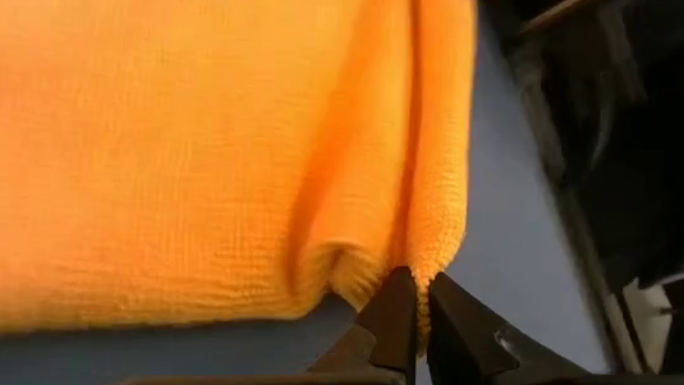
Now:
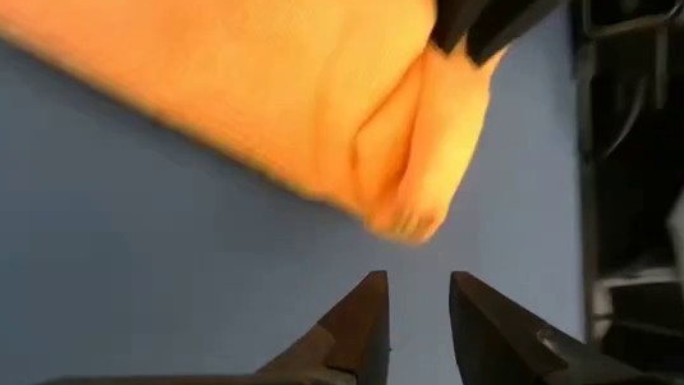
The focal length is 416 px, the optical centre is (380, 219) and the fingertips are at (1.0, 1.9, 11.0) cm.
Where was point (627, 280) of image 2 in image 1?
[680, 275]
